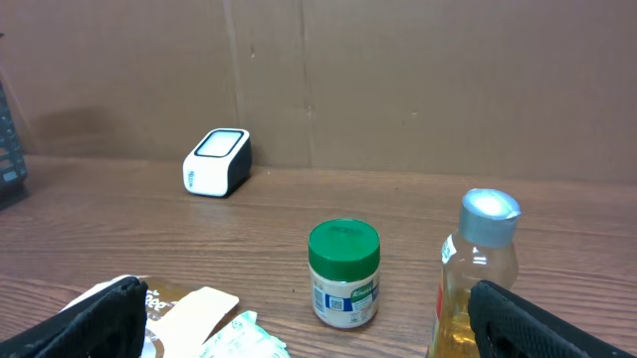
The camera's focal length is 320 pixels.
Query: Is the bottle at (479, 252) rightward of where the gripper currently is? (Y/N)
Result: Y.
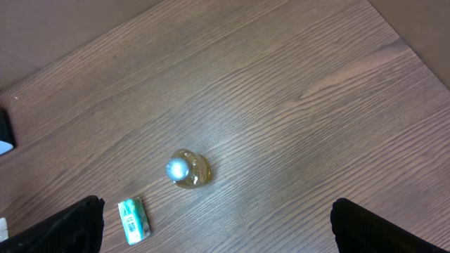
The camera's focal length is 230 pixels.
Query: Is the bottle at (188, 171) rightward of where the gripper currently is? (Y/N)
Result: N.
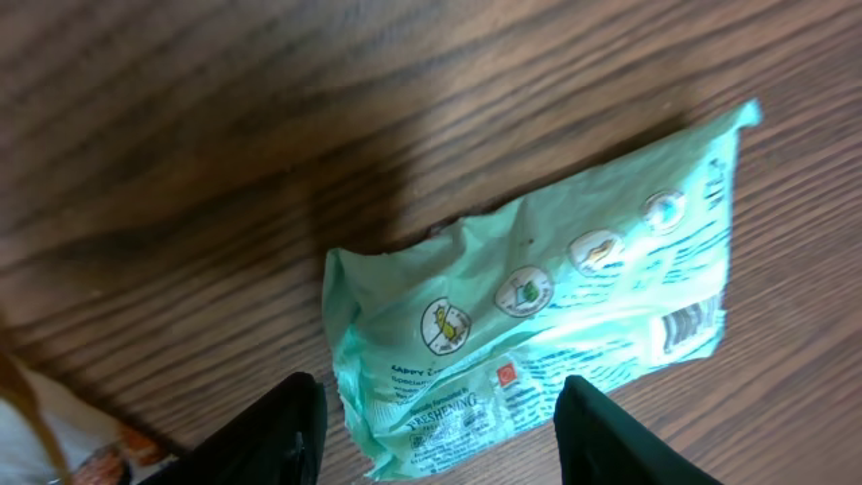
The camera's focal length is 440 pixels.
Query: Is the teal packet at (563, 287) rightward of where the gripper currently is? (Y/N)
Result: Y.
